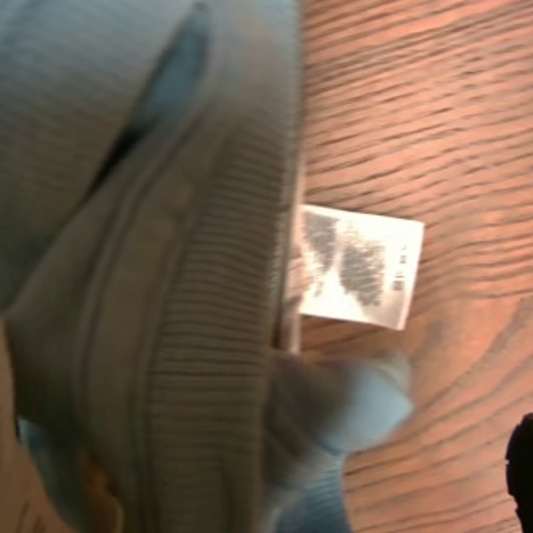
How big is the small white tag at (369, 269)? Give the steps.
Real size ~ 3.6 cm
Edge pixels: (303, 259), (414, 276)
Size in the image = sqrt((414 - 303)**2 + (276 - 259)**2) = 112 px
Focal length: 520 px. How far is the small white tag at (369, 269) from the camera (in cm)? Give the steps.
Distance = focal length * real size / size in the image = 520 * 3.6 / 112 = 16.7 cm
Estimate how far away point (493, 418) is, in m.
0.176
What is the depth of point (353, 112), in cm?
16.1
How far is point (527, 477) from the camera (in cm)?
9.0
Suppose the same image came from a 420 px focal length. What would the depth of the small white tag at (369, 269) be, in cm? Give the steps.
Distance = focal length * real size / size in the image = 420 * 3.6 / 112 = 13.5 cm
